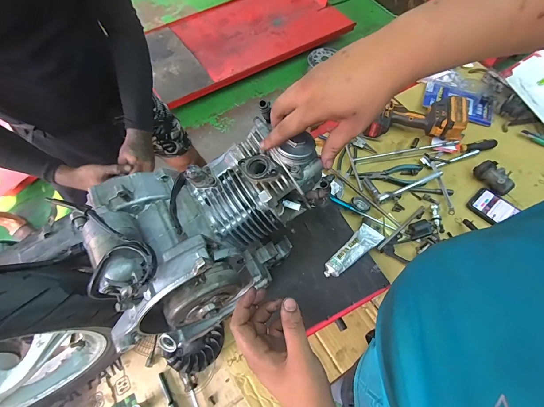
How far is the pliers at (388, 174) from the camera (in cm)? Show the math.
Opposite edges: (360, 179), (423, 166)
True span across the view ≈ 17.6 cm
Span in pixels = √((423 - 360)² + (179 - 166)²) = 64 px
Focal length ≈ 290 px
Distance = focal length × true span / span in pixels = 290 × 17.6 / 64 = 79.8 cm
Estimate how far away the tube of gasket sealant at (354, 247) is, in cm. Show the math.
Opposite edges: (326, 277), (374, 229)
True span across the view ≈ 12.4 cm
Span in pixels = √((374 - 326)² + (277 - 229)²) = 68 px
Distance = focal length × true span / span in pixels = 290 × 12.4 / 68 = 52.9 cm
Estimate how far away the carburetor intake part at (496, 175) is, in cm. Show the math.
Opposite edges: (479, 164), (510, 191)
True span across the view ≈ 11.0 cm
Span in pixels = √((510 - 479)² + (191 - 164)²) = 41 px
Distance = focal length × true span / span in pixels = 290 × 11.0 / 41 = 77.8 cm
